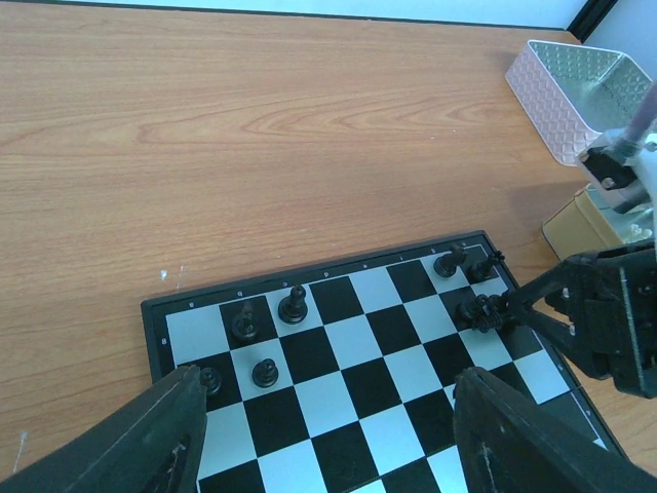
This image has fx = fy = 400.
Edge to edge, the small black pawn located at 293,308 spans 18 millimetres.
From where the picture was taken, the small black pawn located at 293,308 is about 258 millimetres away.
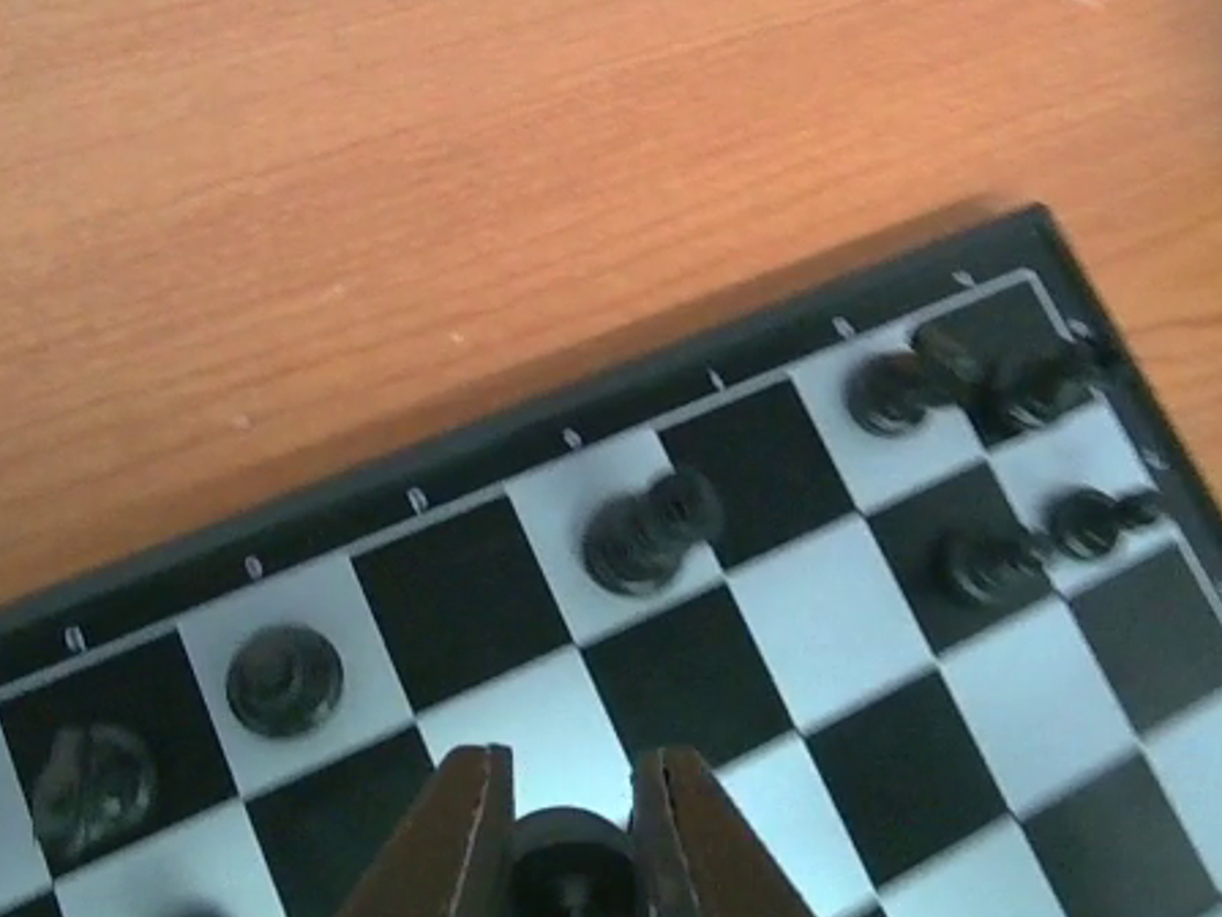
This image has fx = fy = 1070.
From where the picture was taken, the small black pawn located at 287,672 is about 176 millimetres away.
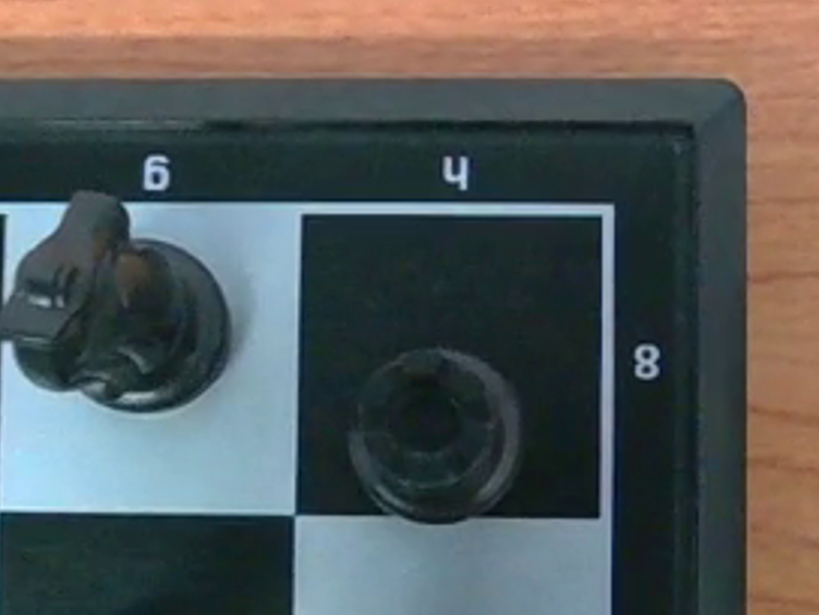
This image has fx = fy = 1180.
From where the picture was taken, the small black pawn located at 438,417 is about 116 millimetres away.
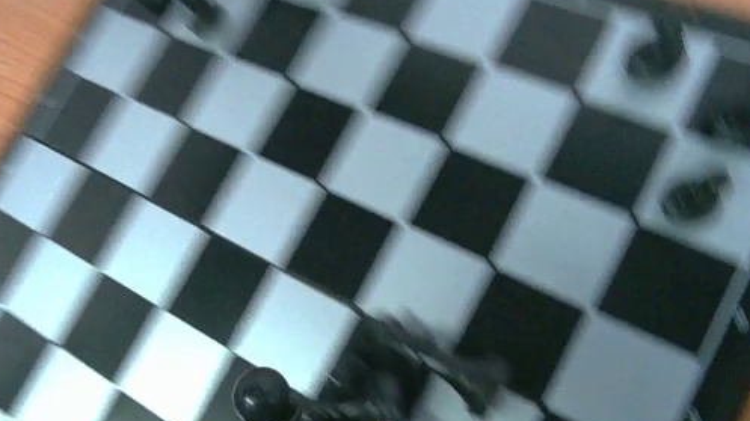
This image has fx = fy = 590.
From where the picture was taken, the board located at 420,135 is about 203 millimetres away.
